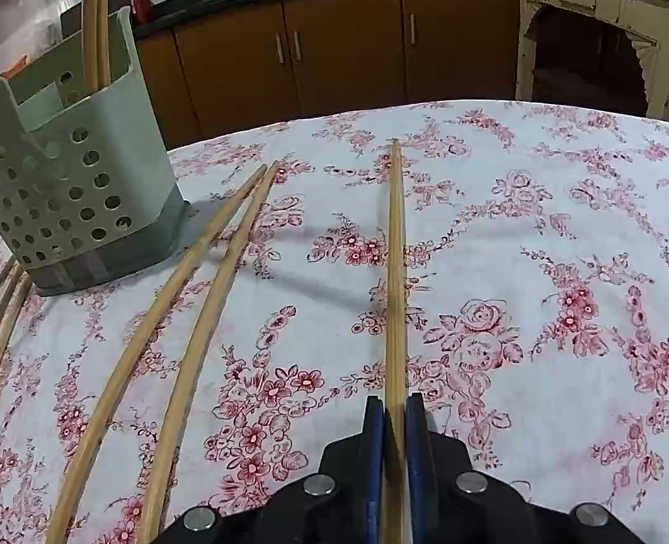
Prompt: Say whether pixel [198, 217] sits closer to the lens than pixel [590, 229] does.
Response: No

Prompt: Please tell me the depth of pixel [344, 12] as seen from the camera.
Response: 42.7 inches

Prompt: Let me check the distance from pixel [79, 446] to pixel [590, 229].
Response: 11.1 inches

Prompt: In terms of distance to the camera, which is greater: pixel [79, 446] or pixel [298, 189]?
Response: Pixel [298, 189]

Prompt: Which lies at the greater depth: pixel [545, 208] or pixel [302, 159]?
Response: Pixel [302, 159]

